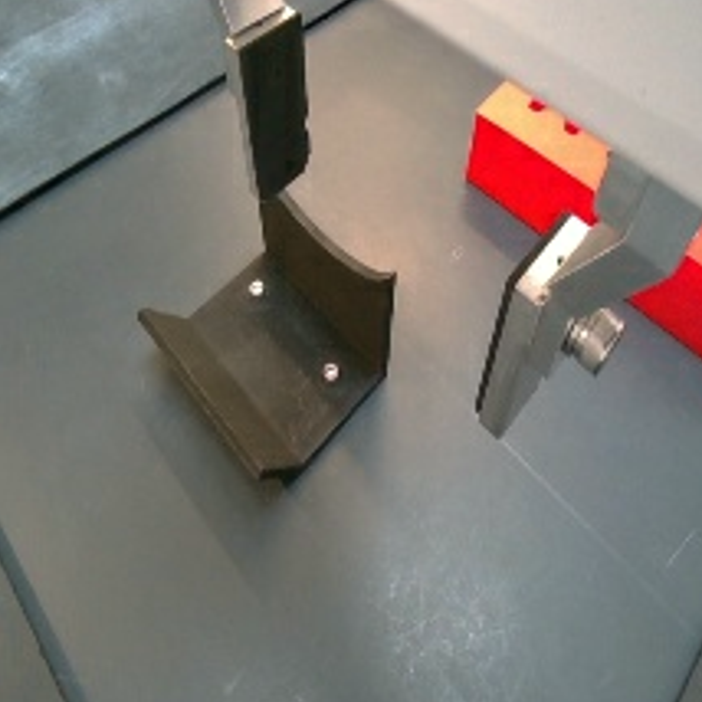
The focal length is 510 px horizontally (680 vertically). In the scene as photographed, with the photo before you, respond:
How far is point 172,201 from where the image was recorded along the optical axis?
0.420 metres

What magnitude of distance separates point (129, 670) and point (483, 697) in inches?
7.21

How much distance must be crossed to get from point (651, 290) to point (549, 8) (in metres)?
0.343

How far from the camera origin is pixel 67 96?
0.430 m

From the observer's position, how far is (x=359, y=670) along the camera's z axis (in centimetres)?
26.2

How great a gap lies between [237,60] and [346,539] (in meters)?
0.215

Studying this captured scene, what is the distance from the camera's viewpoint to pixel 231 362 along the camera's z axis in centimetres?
34.0

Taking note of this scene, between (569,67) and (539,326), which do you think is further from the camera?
(539,326)

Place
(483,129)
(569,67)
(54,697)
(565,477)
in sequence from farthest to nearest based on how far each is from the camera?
(483,129), (565,477), (54,697), (569,67)

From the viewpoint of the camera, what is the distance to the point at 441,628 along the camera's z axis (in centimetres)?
27.2

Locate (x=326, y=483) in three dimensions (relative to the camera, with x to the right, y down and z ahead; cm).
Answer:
(-1.5, 6.1, 30.9)

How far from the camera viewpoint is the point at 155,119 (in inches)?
18.38

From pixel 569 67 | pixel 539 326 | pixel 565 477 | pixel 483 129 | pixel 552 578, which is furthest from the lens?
pixel 483 129

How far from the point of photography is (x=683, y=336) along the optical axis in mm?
355

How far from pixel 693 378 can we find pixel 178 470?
1.128 ft

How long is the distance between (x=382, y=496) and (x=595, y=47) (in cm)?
25.8

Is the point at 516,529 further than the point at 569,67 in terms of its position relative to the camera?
Yes

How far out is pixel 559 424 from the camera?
329 millimetres

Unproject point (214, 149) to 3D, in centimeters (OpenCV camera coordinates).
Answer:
(-11.9, -13.2, 45.2)

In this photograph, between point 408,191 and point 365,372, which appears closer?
point 365,372

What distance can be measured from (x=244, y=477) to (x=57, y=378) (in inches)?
5.59

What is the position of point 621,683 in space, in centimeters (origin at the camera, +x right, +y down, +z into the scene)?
(14.1, 13.0, 25.9)

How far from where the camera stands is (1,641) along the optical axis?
9.72 inches
